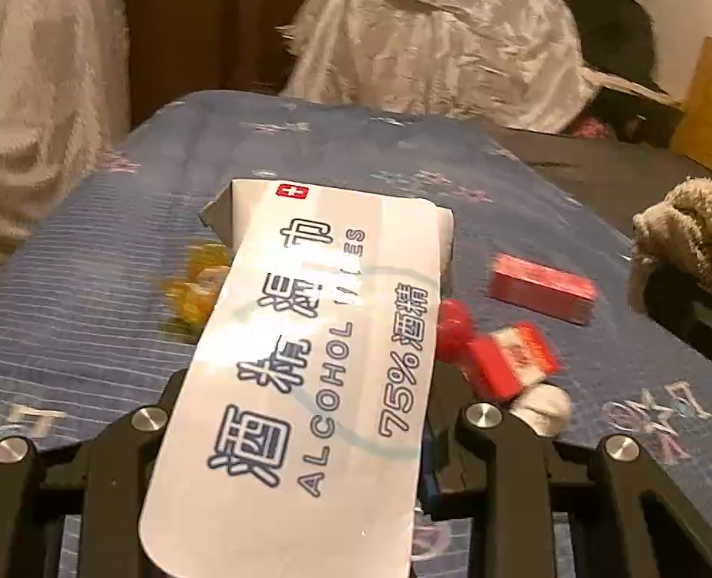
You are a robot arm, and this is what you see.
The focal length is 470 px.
Hey, which is nearer the camera, the point at (392, 421) or the point at (375, 11)?
=> Between the point at (392, 421) and the point at (375, 11), the one closer to the camera is the point at (392, 421).
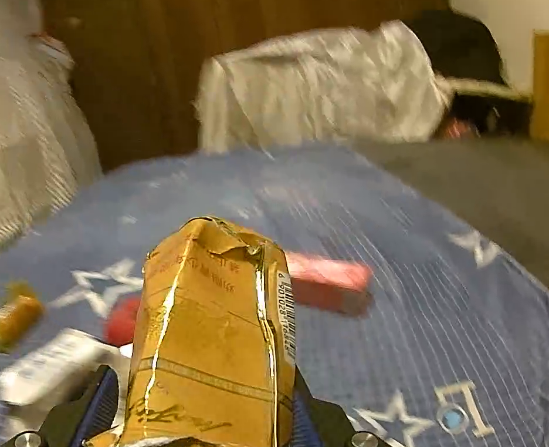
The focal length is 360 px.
Hey, which is nearer the camera, the point at (256, 244) or the point at (145, 113)?
=> Between the point at (256, 244) and the point at (145, 113), the one closer to the camera is the point at (256, 244).
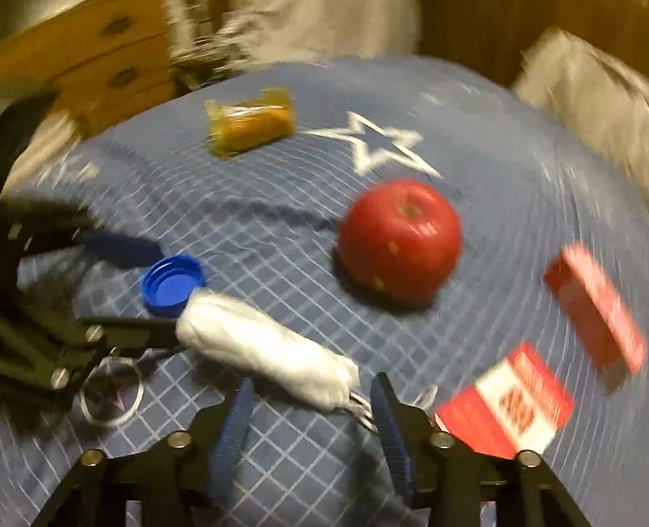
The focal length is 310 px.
Hey, which is nearer the camera, the point at (432, 467) or the point at (120, 298)?
=> Between the point at (432, 467) and the point at (120, 298), the one closer to the camera is the point at (432, 467).
